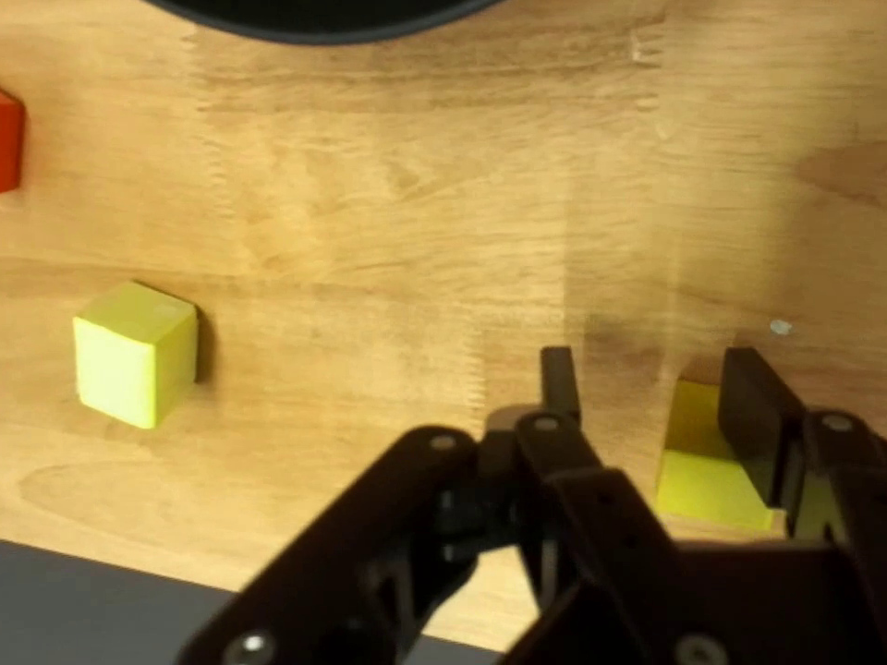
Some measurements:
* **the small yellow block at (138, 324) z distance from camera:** 8.4 inches.
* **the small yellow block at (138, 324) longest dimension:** 1.9 inches.
